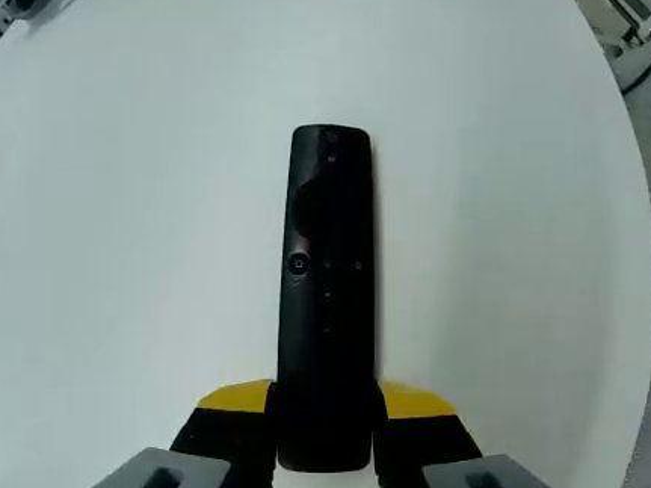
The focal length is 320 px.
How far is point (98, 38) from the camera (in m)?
0.224
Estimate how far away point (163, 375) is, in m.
0.126
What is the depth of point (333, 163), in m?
0.130
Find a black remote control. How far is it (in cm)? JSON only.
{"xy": [327, 390], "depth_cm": 10.0}
